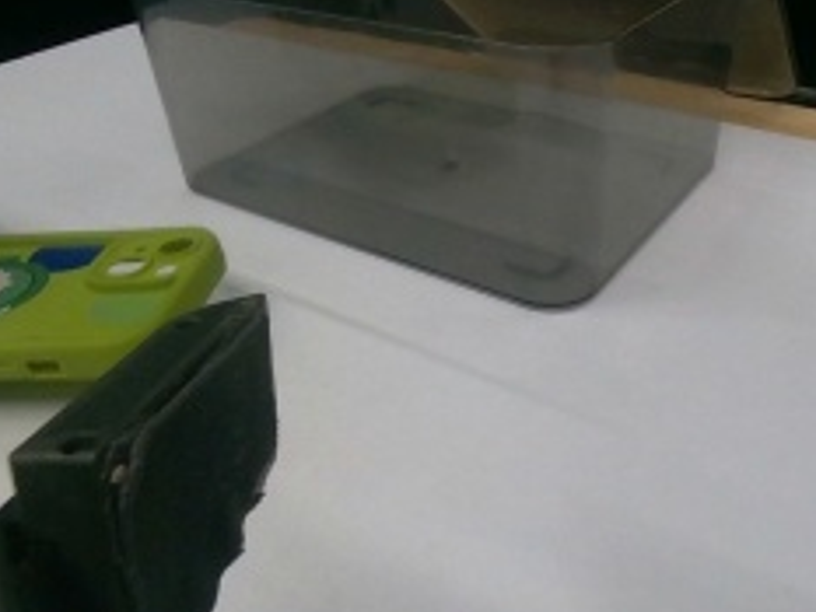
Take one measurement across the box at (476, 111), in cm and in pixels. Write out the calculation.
Actual span ≈ 25.1 cm
Opposite edges: (157, 86), (716, 130)
Apparent span = sqrt((716 - 157)^2 + (130 - 86)^2) = 561 px
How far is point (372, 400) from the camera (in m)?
0.247
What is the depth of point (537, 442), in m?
0.230
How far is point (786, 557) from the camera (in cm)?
19.4
